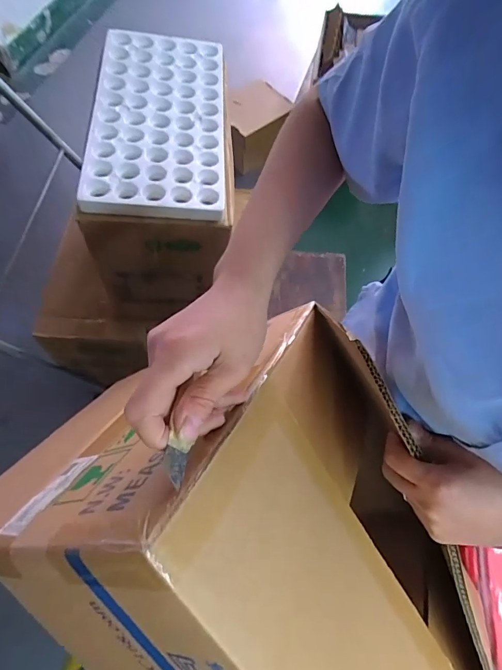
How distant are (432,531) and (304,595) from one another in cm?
12.2

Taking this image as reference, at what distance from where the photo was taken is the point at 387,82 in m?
0.21

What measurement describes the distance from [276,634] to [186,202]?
566mm

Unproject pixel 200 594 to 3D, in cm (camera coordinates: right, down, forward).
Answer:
(-2.7, 13.5, 20.6)

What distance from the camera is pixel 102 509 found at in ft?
0.83

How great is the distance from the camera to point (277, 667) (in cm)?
22.9

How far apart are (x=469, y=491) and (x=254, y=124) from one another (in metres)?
2.01

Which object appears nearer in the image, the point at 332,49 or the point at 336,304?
the point at 336,304

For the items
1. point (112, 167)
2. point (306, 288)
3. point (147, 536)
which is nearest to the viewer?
point (147, 536)

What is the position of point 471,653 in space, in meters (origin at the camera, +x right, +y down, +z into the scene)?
(0.257, 0.371, 0.461)

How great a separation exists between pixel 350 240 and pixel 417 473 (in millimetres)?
1236

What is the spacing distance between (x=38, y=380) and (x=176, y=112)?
3.434 ft

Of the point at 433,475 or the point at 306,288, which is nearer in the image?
the point at 433,475

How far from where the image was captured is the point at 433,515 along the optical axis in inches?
11.96

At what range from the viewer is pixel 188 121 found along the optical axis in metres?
0.72

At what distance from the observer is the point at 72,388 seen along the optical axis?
4.667ft

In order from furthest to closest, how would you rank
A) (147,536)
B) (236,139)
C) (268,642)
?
(236,139)
(268,642)
(147,536)

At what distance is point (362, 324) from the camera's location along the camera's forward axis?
475mm

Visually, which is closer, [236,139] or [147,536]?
[147,536]

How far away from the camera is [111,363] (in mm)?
983

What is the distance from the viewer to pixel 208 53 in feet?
2.65

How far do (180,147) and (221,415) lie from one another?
1.890ft

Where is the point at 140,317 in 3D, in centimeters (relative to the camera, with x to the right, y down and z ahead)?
(-25.4, -4.0, 90.9)
